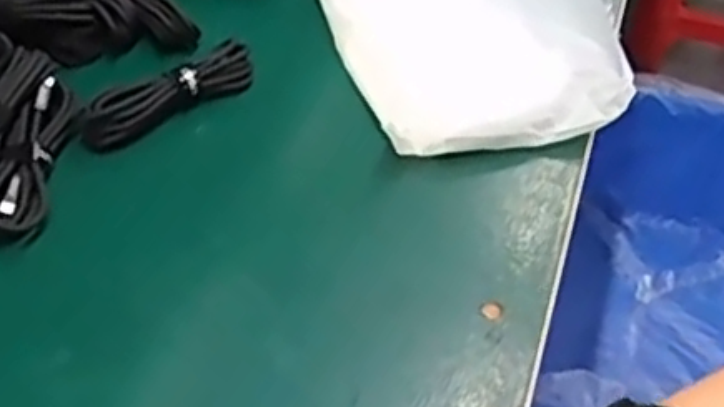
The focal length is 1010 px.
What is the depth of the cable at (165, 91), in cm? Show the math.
Edges: (79, 137), (250, 57)
Actual span ≈ 11.3 cm
Span in the image = √((250 - 79)² + (137 - 57)²) = 189 px
Distance = focal length · actual span / span in the image = 1010 · 11.3 / 189 = 60.4 cm
